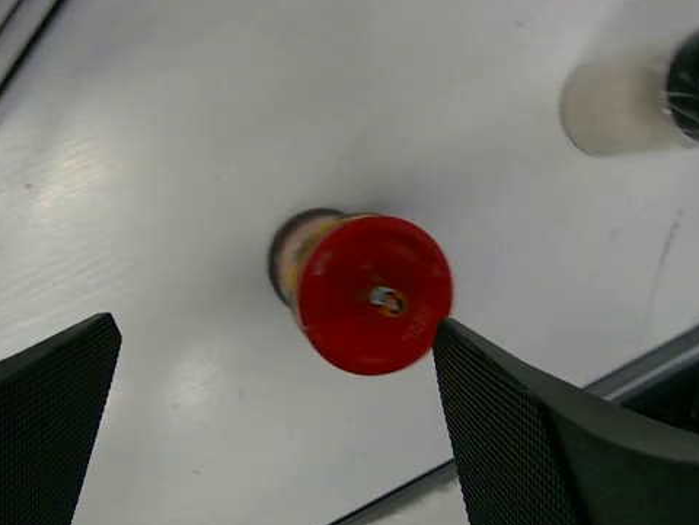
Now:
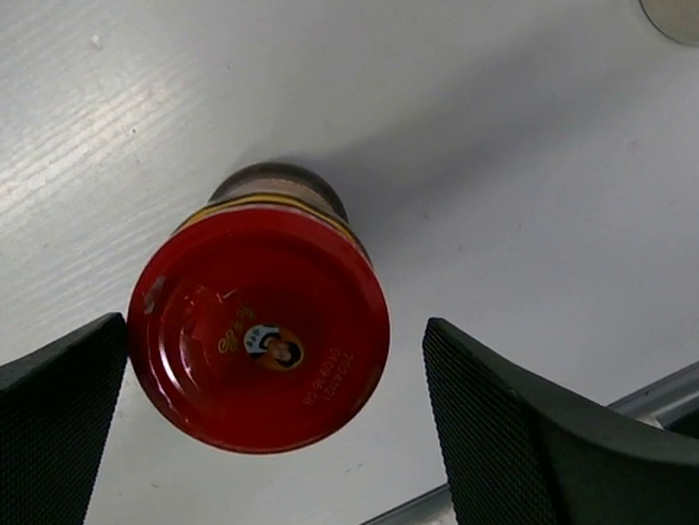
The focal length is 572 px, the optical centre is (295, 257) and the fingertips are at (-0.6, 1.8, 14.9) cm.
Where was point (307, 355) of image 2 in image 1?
[408, 306]
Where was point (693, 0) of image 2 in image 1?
[597, 127]
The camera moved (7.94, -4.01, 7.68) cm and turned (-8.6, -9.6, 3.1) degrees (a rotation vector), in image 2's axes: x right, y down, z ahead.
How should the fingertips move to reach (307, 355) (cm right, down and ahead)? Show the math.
In image 1: (408, 306)
Lens distortion: small
With the camera's turn undone = (408, 306) rotated by (8.6, 9.6, -3.1) degrees = (512, 211)
Disparity in x = 512 - 307 = 205 px
Pixels from centre = 512 - 295 = 217 px
Depth = (focal length * move right - pixels from centre * move ahead) / disparity = (572 * 7.94 - 217 * 7.68) / 205 = (4541.68 - 1666.56) / 205 = 2875.12 / 205 = 14.0 cm
Right of the camera = (x - centre x) * depth / focal length = (307 - 295) * 14.0 / 572 = 0.3 cm
Down from the camera = (y - centre y) * depth / focal length = (355 - 257) * 14.0 / 572 = 2.4 cm
From the fingertips = (right, down, depth) - fingertips = (0.3, 2.4, 14.0) - (-0.6, 1.8, 14.9) = (0.9, 0.6, -0.9) cm
Between the fingers? yes
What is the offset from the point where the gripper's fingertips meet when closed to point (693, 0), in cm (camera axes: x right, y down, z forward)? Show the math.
In image 1: (597, 127)
Lens distortion: small
With the camera's turn undone = (597, 127) rotated by (8.6, 9.6, -3.1) degrees = (743, -11)
Disparity in x = 743 - 693 = 50 px
Pixels from centre = 743 - 295 = 448 px
Depth = (focal length * move right - pixels from centre * move ahead) / disparity = (572 * 7.94 - 448 * 7.68) / 50 = (4541.68 - 3440.64) / 50 = 1101.04 / 50 = 22.0 cm
Right of the camera: about 15.6 cm
Down from the camera: about -10.0 cm
From the fingertips = (right, down, depth) - fingertips = (15.6, -10.0, 22.0) - (-0.6, 1.8, 14.9) = (16.2, -11.8, 7.1) cm
Between the fingers? no
